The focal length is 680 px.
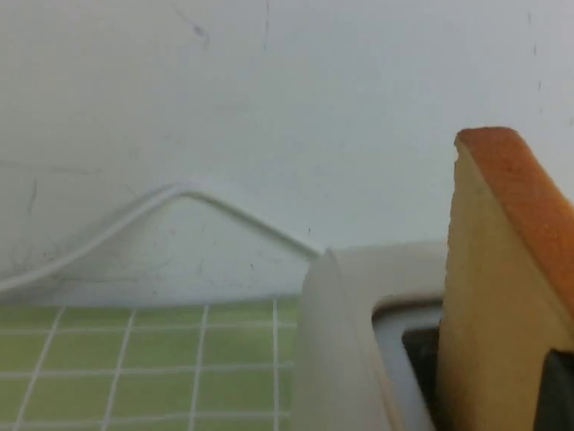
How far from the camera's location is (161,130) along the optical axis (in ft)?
1.478

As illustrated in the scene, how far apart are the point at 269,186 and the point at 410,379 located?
27.8cm

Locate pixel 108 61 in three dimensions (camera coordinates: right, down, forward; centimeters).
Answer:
(-10.7, -9.3, 42.6)

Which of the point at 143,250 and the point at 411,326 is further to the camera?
the point at 143,250

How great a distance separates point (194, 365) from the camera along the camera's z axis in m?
0.459

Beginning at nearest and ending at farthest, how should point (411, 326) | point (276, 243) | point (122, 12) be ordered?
point (411, 326), point (122, 12), point (276, 243)

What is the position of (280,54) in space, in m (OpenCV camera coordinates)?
(-0.003, -0.100, 0.425)

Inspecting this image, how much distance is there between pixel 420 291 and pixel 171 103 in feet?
0.822

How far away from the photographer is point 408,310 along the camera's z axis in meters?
0.241

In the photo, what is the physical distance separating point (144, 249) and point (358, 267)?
0.270 m

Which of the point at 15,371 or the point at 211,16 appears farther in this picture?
the point at 15,371

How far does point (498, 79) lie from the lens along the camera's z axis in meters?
0.438

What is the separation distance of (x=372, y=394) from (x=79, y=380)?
294 mm

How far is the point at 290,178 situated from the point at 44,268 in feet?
0.611

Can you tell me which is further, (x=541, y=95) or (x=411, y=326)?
(x=541, y=95)

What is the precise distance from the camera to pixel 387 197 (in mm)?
480

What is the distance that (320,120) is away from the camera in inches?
17.69

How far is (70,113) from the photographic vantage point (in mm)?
444

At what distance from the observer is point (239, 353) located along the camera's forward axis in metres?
0.467

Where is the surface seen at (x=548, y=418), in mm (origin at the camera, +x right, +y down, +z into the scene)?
(40, 31, 102)

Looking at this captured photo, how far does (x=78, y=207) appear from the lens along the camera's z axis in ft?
1.571

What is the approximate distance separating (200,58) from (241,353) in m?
0.196

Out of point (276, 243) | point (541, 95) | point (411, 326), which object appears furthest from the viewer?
point (276, 243)
